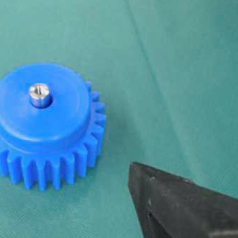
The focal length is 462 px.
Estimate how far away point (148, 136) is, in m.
0.314
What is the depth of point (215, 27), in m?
0.365
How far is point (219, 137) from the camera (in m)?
0.312
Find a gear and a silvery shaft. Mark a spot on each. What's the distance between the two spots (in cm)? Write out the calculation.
Gear: pixel (43, 123), depth: about 26.9 cm
Silvery shaft: pixel (38, 90), depth: about 27.5 cm
Difference across the image: about 2.0 cm
Depth difference = 27.5 - 26.9 = 0.6 cm
Distance = sqrt(difference across the image^2 + depth difference^2) = sqrt(2.0^2 + 0.6^2) = 2.1 cm
